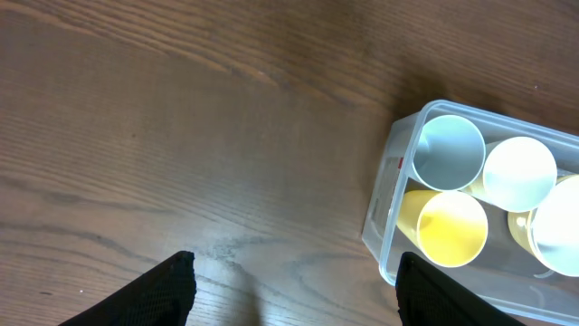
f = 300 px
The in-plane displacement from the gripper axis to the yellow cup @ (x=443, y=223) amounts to 168mm to the right and 129mm down.
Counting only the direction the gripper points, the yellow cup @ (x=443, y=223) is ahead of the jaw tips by 190mm.
